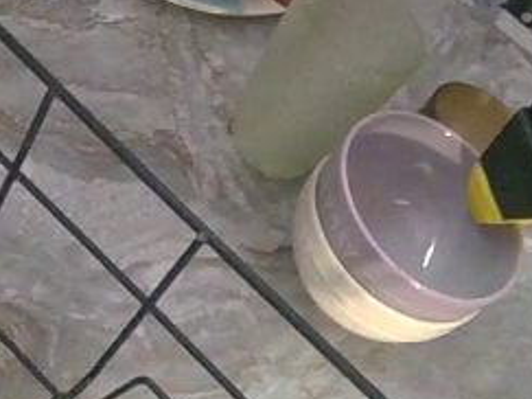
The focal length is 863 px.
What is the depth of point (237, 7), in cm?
59.3
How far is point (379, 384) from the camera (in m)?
0.474
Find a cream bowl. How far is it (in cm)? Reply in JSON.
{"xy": [351, 292], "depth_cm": 43.1}
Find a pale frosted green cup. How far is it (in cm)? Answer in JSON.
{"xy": [329, 68], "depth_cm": 46.1}
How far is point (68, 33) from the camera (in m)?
0.532
